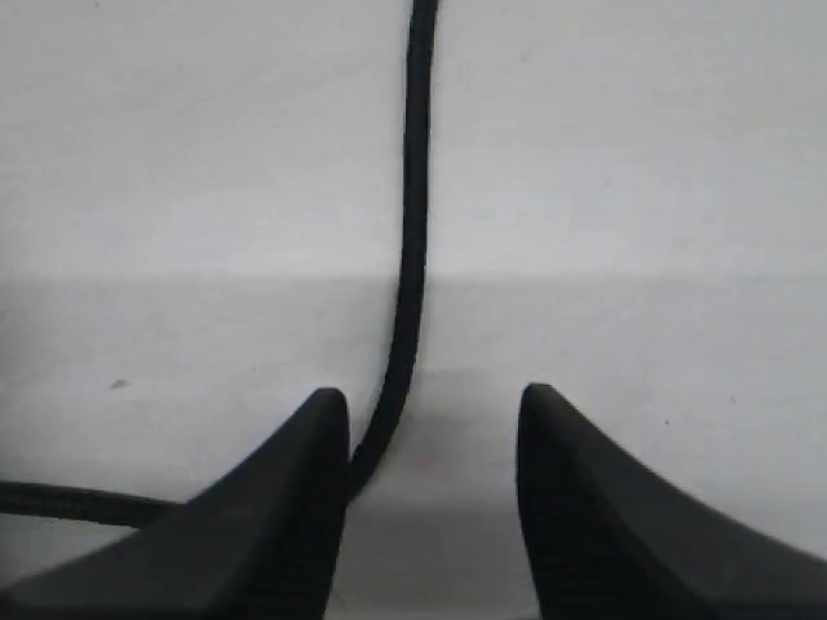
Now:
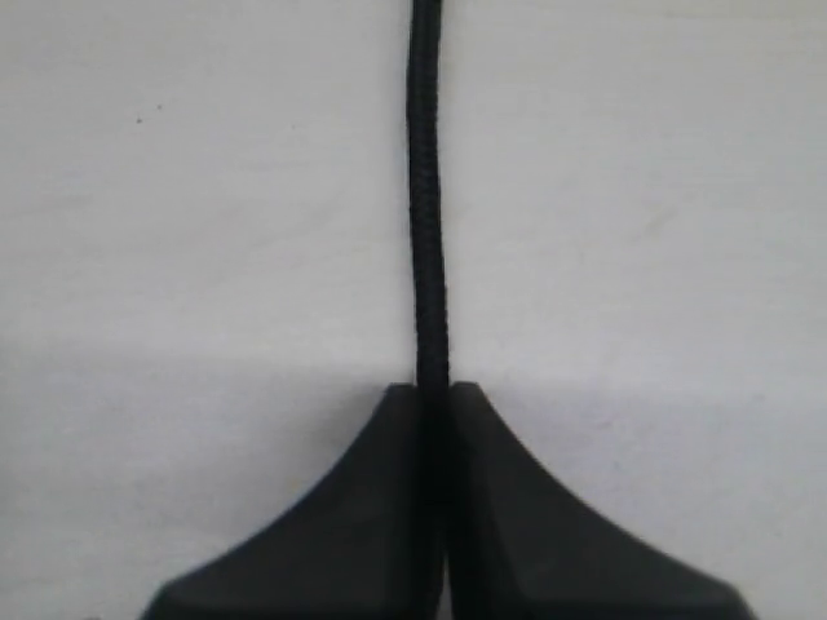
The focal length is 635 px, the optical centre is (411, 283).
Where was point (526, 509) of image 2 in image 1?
on the gripper
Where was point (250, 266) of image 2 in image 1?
[202, 139]
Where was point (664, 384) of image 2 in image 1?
[521, 200]
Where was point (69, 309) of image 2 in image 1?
[70, 183]
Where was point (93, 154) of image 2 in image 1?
[67, 60]
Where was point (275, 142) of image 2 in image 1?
[210, 37]
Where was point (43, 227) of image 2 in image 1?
[38, 122]
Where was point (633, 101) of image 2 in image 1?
out of view
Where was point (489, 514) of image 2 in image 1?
on the gripper
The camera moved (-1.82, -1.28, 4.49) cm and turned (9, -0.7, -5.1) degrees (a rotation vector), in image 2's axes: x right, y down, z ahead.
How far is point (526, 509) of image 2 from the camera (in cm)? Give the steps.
In image 1: it moves with the camera, so can't triangulate
Depth ≈ 7.4 cm
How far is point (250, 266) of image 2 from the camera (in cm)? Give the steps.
In image 1: (202, 139)
Lens distortion: small
Without the rotation = (202, 139) rotated by (-9, 0.7, 5.1) degrees = (224, 224)
Shift in y = 224 - 266 = -42 px
Pixels from centre = 224 - 283 = -59 px
Depth = (focal length × move down - pixels from centre × move ahead) / shift = (635 × (-1.28) - (-59) × 4.49) / (-42) = (-812.8 - (-264.91)) / (-42) = -547.89 / (-42) = 13.0 cm
